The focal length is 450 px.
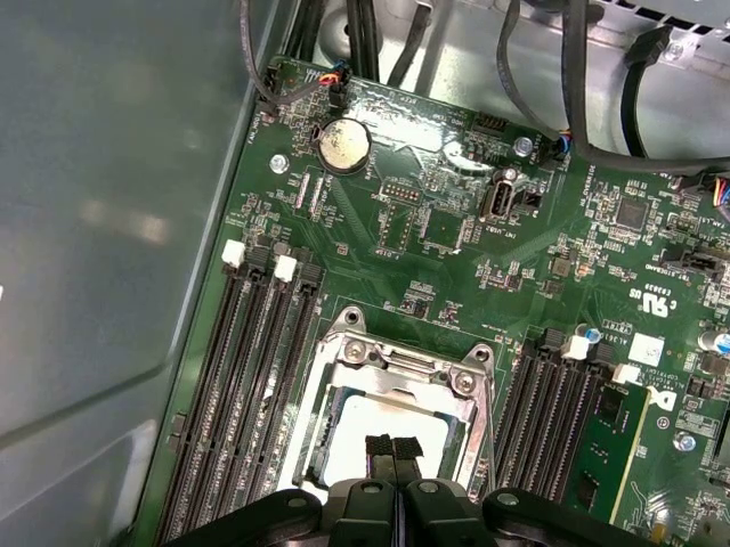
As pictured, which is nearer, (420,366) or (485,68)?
(420,366)

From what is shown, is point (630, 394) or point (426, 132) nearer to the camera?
point (630, 394)

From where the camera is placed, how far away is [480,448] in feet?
0.605

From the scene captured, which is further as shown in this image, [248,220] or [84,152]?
[248,220]

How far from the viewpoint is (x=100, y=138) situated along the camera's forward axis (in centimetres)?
10.0

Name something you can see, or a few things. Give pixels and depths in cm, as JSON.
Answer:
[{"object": "silvery cpu cover", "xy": [400, 372], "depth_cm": 18.1}]

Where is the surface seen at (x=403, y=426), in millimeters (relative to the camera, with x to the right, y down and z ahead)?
(15, 58, 178)

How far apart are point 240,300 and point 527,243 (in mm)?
121

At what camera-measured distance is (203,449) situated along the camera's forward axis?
18.5 cm

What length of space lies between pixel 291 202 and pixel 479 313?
0.296 ft

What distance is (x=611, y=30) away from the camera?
198 mm

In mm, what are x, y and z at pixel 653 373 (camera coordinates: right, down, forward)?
(121, 40, 188)

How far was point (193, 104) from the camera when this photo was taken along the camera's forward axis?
13.9 cm

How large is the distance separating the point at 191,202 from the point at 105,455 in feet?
0.308

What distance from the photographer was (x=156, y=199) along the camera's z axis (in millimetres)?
134

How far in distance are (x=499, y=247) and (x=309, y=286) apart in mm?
79

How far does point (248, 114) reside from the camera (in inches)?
7.18

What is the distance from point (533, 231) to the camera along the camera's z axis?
18.7cm
